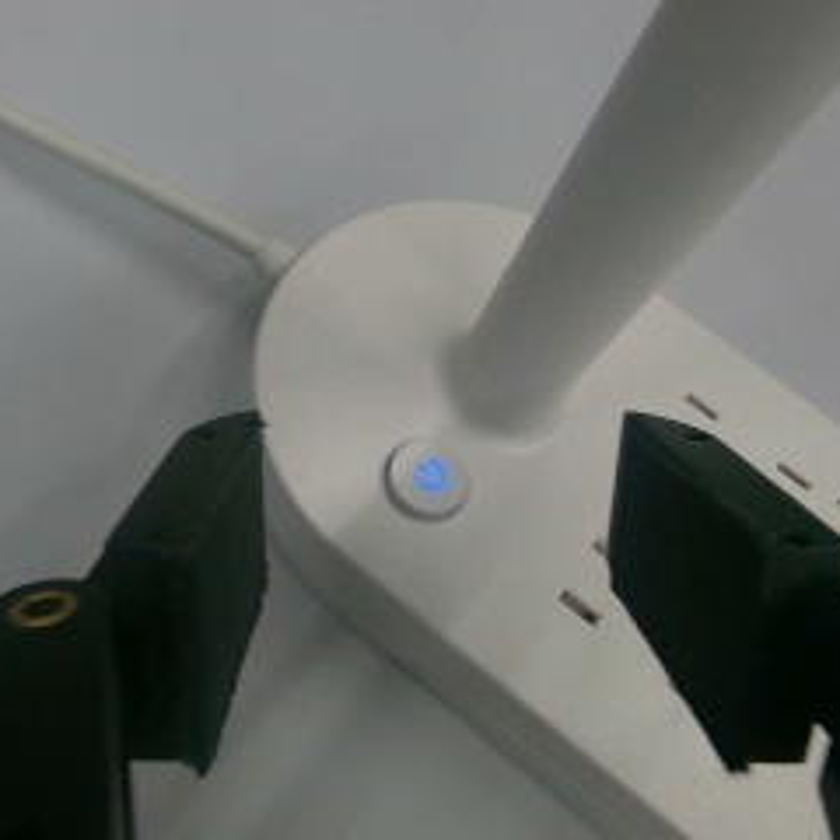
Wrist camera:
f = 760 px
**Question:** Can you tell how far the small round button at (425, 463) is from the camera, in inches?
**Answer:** 5.6

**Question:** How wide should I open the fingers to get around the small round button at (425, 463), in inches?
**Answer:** 0.6

